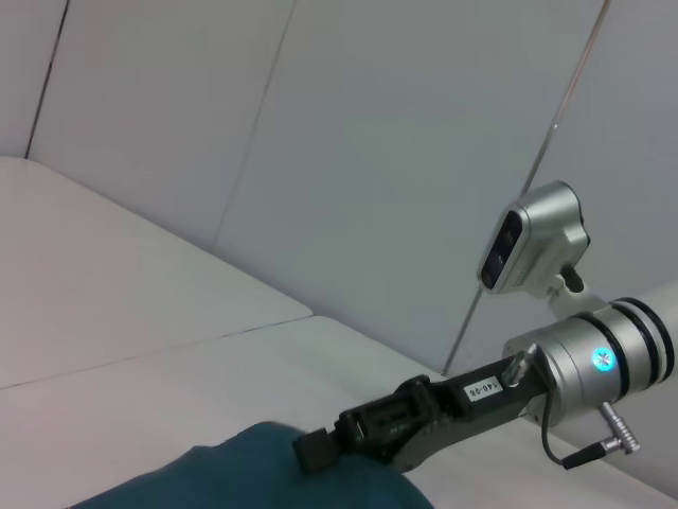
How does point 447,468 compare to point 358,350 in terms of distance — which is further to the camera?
point 358,350

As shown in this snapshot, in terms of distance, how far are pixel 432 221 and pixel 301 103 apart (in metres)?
0.247

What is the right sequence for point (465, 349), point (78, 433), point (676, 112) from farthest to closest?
point (465, 349) → point (676, 112) → point (78, 433)

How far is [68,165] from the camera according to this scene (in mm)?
1065

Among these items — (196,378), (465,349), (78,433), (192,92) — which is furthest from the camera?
(192,92)

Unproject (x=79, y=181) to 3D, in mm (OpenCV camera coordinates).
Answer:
(-408, -126, 1055)

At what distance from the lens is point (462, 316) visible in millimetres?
814

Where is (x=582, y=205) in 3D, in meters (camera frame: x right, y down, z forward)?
(0.289, -0.063, 0.751)

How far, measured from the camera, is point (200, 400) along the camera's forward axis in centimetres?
52.3

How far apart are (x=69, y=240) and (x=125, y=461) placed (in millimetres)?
438

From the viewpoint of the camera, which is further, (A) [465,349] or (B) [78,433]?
(A) [465,349]

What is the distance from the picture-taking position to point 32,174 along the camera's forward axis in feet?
3.283

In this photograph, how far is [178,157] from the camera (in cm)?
97.9

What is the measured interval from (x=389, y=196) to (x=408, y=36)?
202mm

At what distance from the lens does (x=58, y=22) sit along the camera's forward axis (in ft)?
3.419

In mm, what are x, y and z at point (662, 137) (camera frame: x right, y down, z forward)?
(361, -133, 711)

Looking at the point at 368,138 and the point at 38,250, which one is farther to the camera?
the point at 368,138

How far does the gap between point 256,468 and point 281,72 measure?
2.000 ft

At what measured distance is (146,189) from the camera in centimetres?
100.6

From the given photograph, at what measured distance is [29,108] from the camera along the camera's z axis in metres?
1.058

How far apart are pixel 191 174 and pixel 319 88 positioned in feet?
0.786

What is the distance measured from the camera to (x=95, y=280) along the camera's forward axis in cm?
68.7

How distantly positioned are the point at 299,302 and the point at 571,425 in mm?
377
